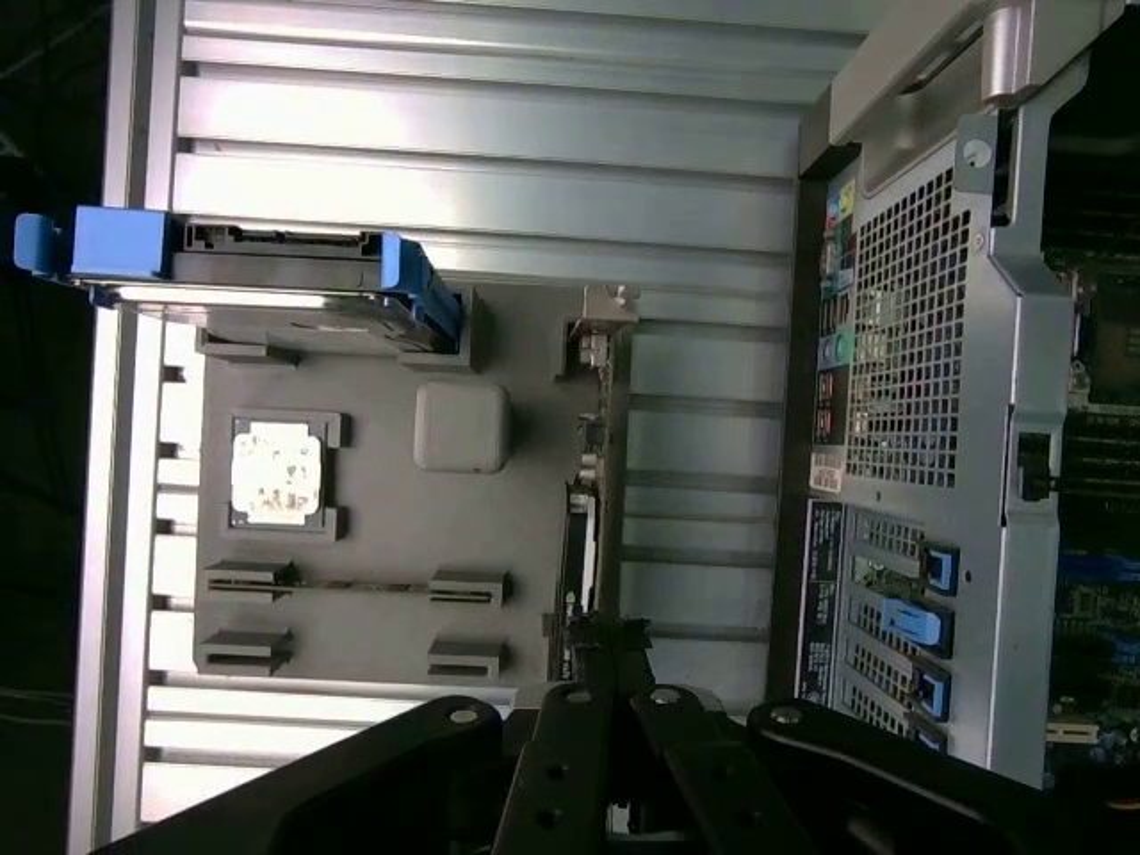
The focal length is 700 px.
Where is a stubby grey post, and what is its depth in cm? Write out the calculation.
Pixel: (464, 428)
Opposite edges: (414, 424), (508, 429)
Size in the image = √((508 − 414)² + (429 − 424)²) = 94 px
Physical size ≈ 3.0 cm
Depth = focal length × physical size ÷ size in the image = 700 × 3.0 ÷ 94 = 22.3 cm
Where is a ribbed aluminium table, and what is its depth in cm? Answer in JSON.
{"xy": [483, 105], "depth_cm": 36.5}
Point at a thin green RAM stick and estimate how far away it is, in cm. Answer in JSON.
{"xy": [357, 585], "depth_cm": 35.0}
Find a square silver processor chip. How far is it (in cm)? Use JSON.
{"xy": [280, 472], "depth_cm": 34.5}
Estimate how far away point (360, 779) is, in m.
0.085
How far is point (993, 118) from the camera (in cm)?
21.5
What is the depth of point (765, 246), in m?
0.367
